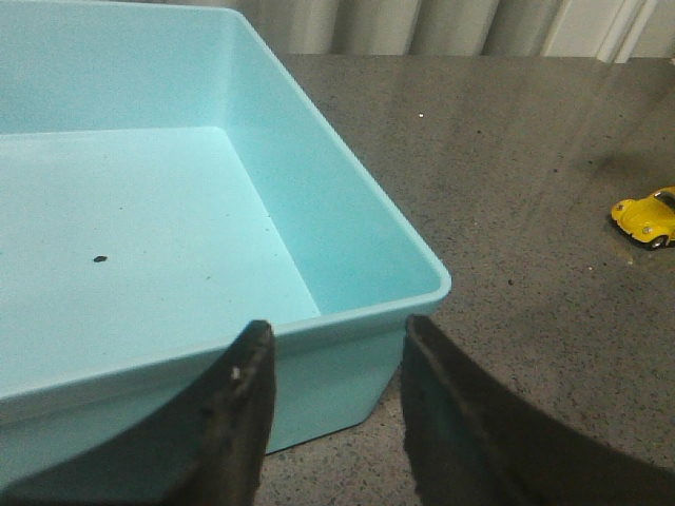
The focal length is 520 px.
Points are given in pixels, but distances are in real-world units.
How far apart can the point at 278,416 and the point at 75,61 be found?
31.5 cm

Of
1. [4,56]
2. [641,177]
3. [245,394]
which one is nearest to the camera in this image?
[245,394]

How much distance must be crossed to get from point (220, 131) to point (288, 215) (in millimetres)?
154

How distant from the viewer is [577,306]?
0.382 metres

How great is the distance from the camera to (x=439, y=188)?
0.467 metres

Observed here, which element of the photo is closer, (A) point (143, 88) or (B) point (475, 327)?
(B) point (475, 327)

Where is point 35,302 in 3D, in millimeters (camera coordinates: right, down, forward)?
(-162, 37, 281)

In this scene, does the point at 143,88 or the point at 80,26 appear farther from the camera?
the point at 143,88

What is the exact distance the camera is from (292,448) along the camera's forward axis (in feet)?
0.838

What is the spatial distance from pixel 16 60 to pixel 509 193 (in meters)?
0.416

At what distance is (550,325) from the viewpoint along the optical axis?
0.360m

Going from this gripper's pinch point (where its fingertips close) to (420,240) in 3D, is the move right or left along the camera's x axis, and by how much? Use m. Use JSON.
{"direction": "right", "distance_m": 0.036}

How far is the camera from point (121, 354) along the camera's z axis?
0.876 ft

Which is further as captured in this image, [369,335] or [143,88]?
[143,88]

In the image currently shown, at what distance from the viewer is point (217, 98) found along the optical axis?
0.442 m

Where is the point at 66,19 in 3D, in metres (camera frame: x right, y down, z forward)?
(-0.192, -0.150, 0.371)

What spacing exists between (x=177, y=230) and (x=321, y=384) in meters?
0.173

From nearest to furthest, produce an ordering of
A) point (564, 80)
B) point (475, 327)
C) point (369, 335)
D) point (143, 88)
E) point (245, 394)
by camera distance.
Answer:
1. point (245, 394)
2. point (369, 335)
3. point (475, 327)
4. point (143, 88)
5. point (564, 80)

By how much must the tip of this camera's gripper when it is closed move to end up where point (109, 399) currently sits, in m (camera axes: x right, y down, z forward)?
(-0.069, 0.017, 0.042)

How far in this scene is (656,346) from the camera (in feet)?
1.204

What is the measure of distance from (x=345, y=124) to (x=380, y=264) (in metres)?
0.303

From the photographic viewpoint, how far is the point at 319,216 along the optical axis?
29.7 cm

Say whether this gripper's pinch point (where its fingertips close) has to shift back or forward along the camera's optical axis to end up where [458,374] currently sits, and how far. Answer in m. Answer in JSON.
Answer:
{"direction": "back", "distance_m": 0.031}

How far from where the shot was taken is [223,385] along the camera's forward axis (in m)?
0.082

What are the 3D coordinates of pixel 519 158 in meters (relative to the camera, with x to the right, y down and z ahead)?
(0.191, -0.077, 0.550)

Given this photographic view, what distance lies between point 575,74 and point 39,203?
76.9 centimetres

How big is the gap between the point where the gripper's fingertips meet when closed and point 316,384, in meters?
0.107
